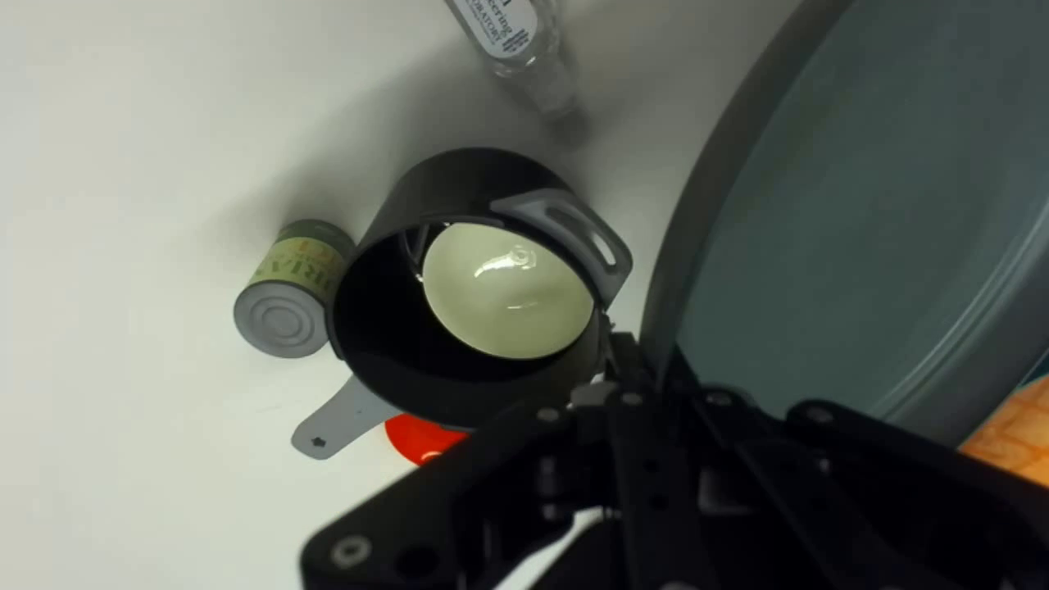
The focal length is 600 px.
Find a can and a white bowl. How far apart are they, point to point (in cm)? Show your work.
Can: at (283, 319), depth ≈ 27.1 cm
White bowl: at (509, 287), depth ≈ 30.4 cm
Gap across the image ≈ 10.2 cm
Depth gap = 30.4 - 27.1 = 3.3 cm
Straight-line distance = √(gap across the image² + depth gap²) = √(10.2² + 3.3²) = 10.7 cm
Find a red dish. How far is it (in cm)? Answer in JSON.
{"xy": [418, 438], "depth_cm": 38.2}
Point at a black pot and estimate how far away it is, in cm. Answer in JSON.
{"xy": [468, 179], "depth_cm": 24.5}
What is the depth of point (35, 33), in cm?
25.8
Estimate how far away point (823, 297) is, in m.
0.183
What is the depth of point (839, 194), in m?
0.165
